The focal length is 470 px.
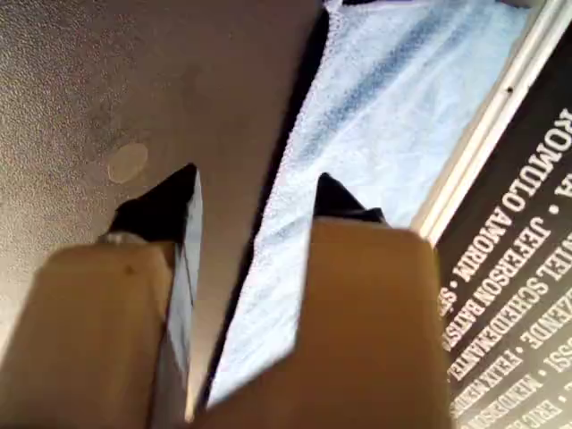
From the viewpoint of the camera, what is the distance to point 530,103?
528 millimetres
